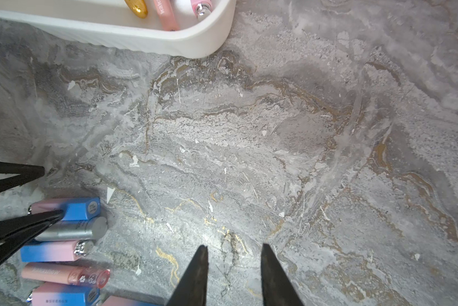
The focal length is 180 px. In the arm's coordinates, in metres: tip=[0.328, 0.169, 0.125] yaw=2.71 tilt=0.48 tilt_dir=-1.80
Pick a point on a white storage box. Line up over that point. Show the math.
White storage box: at (82, 14)
Spot straight below the gripper: (247, 199)
Offset right in the image ≈ -0.198 m
Offset up in the image ≈ 0.201 m
Image right, in the arm's axes = (cos(yaw), sin(yaw)) = (cos(2.71), sin(2.71)) = (-0.908, 0.418)
Image up, in the arm's axes = (-sin(yaw), cos(yaw)) = (-0.418, -0.908)
Move = offset right × image right + offset up × image up = -0.198 × (-0.908, 0.418) + 0.201 × (-0.418, -0.908) = (0.096, -0.265) m
New position = tip + move = (0.328, 0.169) + (0.096, -0.265) = (0.424, -0.096) m
Length of the move = √(0.096² + (-0.265)²) = 0.282 m
Lined up to begin with (within 0.02 m)? 0.282 ≥ 0.02, so no
